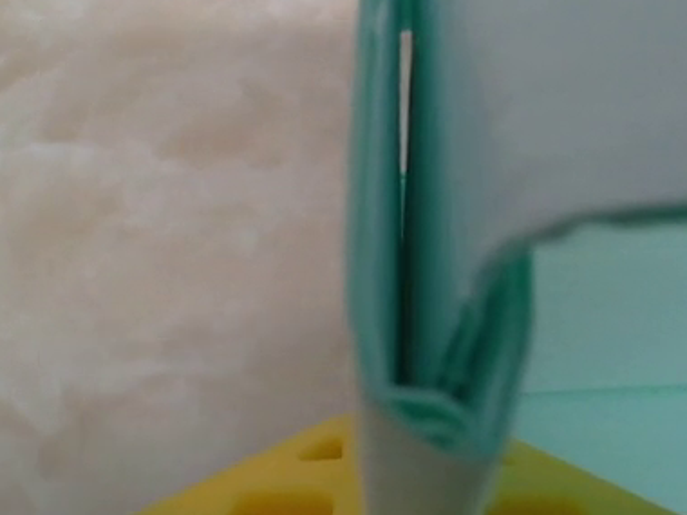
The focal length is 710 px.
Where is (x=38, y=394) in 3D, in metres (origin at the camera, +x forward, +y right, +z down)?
(0.168, -0.068, 0.030)

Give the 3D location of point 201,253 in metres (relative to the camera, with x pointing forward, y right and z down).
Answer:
(0.178, -0.034, -0.001)

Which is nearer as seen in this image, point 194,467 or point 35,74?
point 194,467

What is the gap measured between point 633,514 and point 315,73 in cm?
15.4

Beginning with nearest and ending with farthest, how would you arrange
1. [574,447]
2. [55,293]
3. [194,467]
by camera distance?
[574,447] < [194,467] < [55,293]

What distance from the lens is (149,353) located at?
0.169 meters

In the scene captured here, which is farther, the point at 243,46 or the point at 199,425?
the point at 243,46

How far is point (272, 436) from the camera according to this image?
0.157 metres

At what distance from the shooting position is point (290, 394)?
160 mm

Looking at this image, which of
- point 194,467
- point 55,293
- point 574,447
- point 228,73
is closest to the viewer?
point 574,447

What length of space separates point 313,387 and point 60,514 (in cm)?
5.8

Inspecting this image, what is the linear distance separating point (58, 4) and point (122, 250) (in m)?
0.091

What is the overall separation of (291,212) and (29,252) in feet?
0.217

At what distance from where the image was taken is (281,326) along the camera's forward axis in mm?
167

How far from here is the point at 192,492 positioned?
0.243 ft

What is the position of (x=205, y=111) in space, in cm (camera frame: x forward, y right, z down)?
(19.6, -3.8, -4.0)

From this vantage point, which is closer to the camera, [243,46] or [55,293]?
[55,293]

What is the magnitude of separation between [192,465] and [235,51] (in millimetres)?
113

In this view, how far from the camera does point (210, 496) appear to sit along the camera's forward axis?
0.073m

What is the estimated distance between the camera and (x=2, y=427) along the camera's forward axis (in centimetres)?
16.6

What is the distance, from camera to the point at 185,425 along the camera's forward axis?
0.527ft

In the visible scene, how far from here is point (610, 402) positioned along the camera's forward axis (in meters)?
0.123
